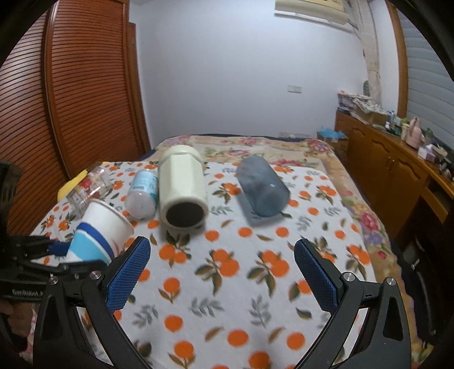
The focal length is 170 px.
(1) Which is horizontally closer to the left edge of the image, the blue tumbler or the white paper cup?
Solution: The white paper cup.
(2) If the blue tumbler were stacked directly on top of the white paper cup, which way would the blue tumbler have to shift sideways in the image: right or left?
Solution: Left.
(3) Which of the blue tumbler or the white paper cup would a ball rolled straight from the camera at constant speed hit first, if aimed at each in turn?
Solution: The white paper cup.
